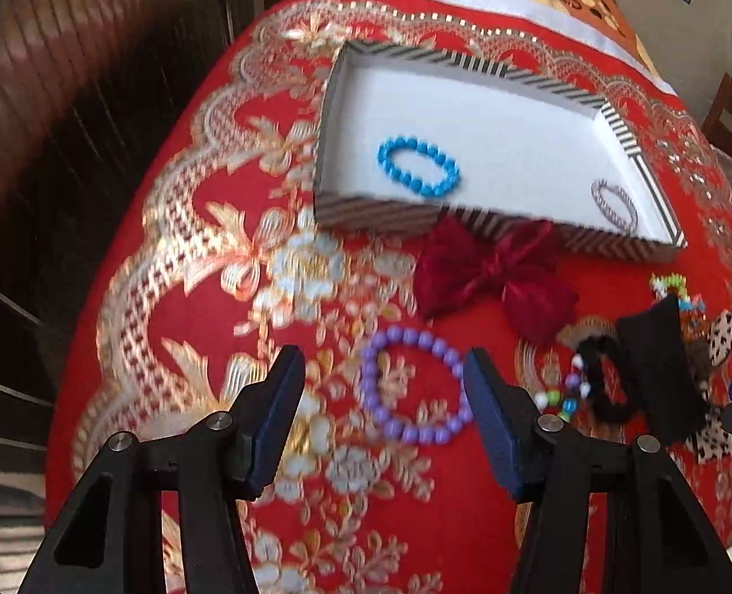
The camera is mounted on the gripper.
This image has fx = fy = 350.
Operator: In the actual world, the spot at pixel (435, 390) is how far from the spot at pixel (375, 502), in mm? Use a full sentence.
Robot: Measured point to point, the spot at pixel (435, 390) and the spot at pixel (375, 502) are 72 mm apart.
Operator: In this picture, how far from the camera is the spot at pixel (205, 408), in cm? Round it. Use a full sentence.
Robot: In camera coordinates, the spot at pixel (205, 408) has a depth of 18 cm.
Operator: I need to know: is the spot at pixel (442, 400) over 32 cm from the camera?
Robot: No.
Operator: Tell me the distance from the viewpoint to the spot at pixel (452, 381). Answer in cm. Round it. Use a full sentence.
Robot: The distance from the camera to the spot at pixel (452, 381) is 20 cm.
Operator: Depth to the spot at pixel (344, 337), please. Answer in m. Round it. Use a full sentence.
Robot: The range from the camera to the spot at pixel (344, 337) is 0.20 m.
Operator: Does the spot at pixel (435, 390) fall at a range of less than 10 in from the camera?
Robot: Yes.
